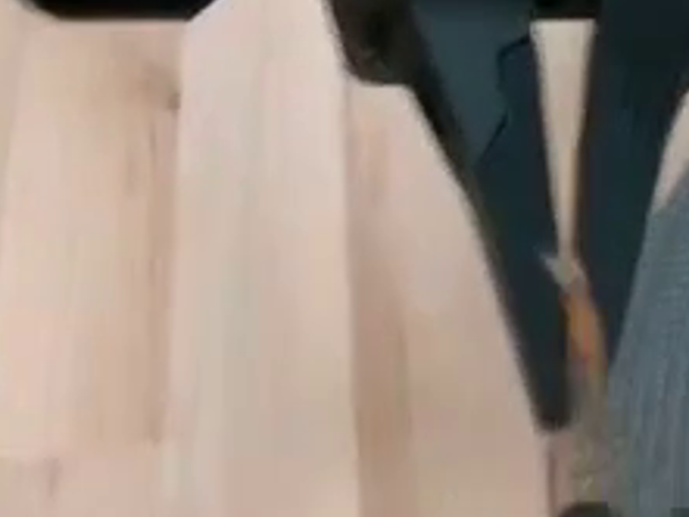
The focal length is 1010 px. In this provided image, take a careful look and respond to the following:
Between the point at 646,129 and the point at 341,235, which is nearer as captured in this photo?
the point at 646,129

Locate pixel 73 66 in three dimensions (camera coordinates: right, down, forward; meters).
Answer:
(-0.074, -0.053, 0.316)

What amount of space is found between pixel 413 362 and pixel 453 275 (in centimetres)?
2.6

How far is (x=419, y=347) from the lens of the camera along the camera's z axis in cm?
25.3

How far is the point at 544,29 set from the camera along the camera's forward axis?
11.62 inches

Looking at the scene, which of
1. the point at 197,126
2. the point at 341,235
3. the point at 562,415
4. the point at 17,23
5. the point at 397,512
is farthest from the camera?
the point at 17,23

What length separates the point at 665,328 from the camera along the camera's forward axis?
0.24 metres

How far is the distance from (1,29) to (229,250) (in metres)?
0.11

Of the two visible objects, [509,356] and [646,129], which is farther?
[509,356]

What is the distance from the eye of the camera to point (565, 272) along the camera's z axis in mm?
133

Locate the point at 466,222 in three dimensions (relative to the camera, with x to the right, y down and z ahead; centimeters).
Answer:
(3.3, -0.9, 26.9)

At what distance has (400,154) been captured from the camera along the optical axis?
0.928 ft

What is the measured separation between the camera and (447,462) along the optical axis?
9.33 inches

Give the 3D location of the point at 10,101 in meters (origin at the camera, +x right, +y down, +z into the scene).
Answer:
(-0.090, -0.043, 0.313)

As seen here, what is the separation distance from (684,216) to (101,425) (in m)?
0.16

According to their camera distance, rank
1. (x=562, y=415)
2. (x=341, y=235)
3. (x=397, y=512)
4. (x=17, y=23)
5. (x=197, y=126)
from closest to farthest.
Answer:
(x=562, y=415) → (x=397, y=512) → (x=341, y=235) → (x=197, y=126) → (x=17, y=23)

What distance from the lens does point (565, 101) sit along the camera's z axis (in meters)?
0.28

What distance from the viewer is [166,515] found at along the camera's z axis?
24.3 centimetres

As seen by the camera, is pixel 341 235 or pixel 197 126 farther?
pixel 197 126

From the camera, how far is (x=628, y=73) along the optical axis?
134 mm

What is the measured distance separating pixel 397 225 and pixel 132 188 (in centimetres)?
7.3

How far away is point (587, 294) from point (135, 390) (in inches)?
6.13

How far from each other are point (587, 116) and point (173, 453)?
0.15 metres
